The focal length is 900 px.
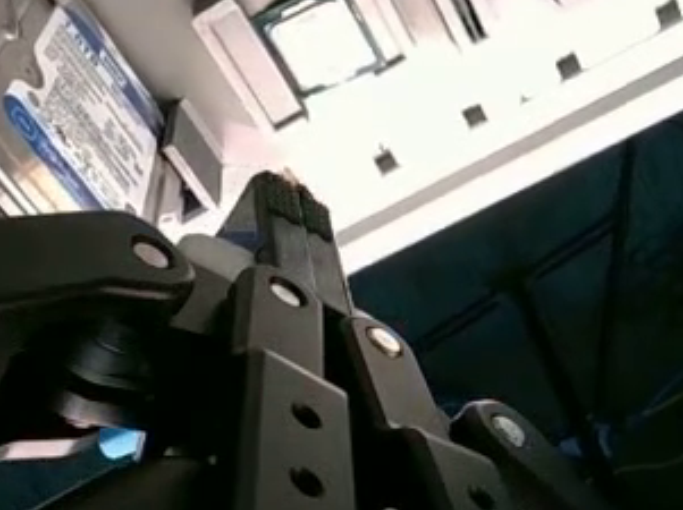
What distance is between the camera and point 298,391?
9.8 cm

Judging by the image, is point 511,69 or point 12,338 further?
point 511,69

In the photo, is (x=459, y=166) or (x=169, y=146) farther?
(x=459, y=166)

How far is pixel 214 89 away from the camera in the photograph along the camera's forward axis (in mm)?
351

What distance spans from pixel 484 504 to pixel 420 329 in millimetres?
1330

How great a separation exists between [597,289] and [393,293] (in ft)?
0.997

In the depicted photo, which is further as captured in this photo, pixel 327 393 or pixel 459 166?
pixel 459 166

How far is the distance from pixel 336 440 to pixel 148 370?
31 mm

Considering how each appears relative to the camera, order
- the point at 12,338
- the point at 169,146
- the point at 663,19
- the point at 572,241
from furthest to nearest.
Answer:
the point at 572,241 > the point at 663,19 > the point at 169,146 > the point at 12,338

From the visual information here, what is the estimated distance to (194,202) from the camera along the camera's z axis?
335mm

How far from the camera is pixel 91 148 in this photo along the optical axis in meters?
0.266

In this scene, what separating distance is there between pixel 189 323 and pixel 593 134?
30.2 cm

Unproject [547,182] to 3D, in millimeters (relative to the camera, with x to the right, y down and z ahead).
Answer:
(284, -100, 1308)

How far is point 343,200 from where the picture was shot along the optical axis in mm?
393

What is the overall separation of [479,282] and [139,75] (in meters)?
1.083

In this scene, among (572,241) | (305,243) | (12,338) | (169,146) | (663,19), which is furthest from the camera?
(572,241)

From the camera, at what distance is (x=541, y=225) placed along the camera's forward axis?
1341mm

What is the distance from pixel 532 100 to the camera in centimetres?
37.7

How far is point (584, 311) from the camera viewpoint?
142.2cm

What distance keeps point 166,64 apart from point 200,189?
0.053m

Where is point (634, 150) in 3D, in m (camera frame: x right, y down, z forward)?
(0.399, -0.142, 1.305)

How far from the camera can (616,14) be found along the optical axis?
36.1 centimetres

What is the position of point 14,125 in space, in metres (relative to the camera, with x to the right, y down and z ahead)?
(-0.085, -0.034, 0.226)
